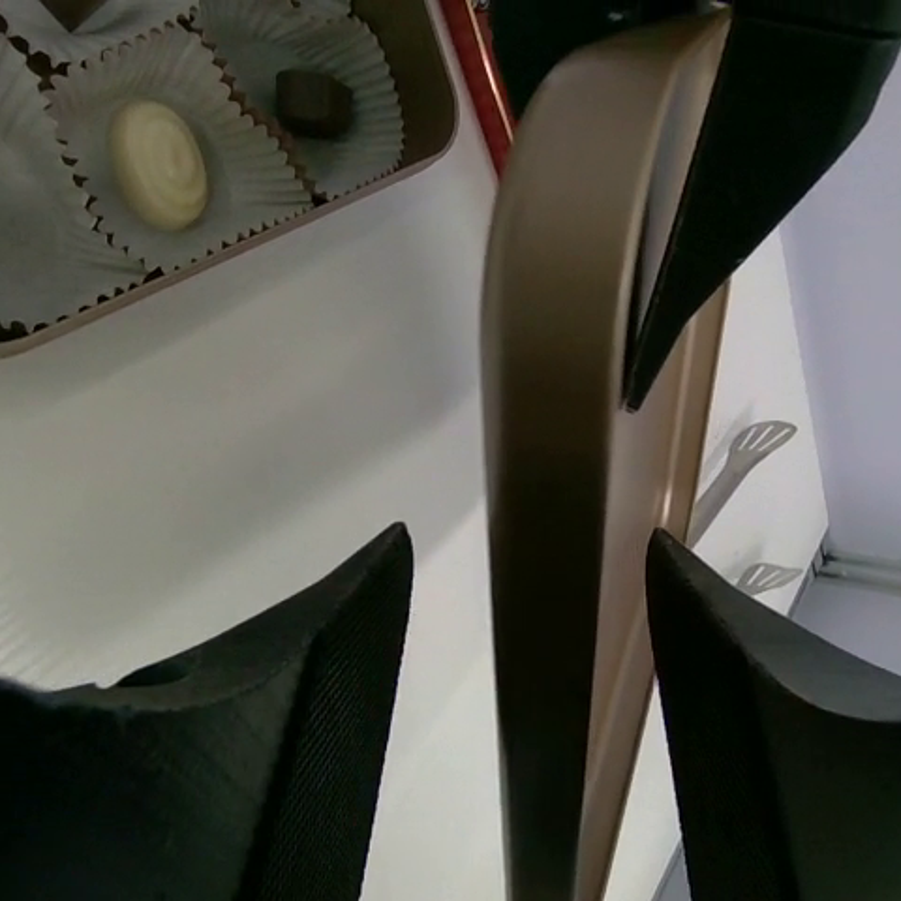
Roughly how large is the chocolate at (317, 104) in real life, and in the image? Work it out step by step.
Physical span ≈ 2.6 cm
Edges: (276, 104), (351, 104)
Apparent span = 351 − 276 = 75 px
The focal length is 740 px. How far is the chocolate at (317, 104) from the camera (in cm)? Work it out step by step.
Depth = focal length × physical span / apparent span = 740 × 2.6 / 75 = 25.7 cm
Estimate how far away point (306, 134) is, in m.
0.261
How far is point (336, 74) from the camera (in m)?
0.263
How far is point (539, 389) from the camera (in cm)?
8.1
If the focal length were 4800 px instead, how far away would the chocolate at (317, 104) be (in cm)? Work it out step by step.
Depth = focal length × physical span / apparent span = 4800 × 2.6 / 75 = 166.4 cm
